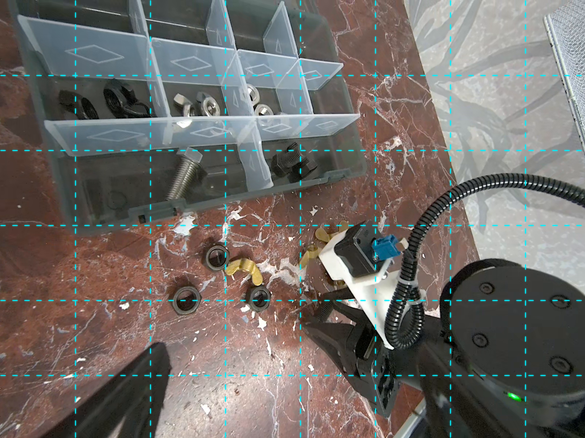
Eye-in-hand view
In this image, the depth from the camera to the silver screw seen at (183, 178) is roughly 22.9 cm.
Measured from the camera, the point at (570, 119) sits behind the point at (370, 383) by 23.2 cm.
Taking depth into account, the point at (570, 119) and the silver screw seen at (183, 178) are 63.6 cm apart.
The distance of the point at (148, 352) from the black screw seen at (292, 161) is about 22.9 cm.
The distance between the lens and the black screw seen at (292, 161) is 28.4 cm.
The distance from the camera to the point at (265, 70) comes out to 27.1 cm.
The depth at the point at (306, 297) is 29.8 cm.
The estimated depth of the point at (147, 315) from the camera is 21.4 cm.
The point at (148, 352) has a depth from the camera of 8.7 cm.
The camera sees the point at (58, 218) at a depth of 19.5 cm.
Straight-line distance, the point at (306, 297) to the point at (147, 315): 16.5 cm.
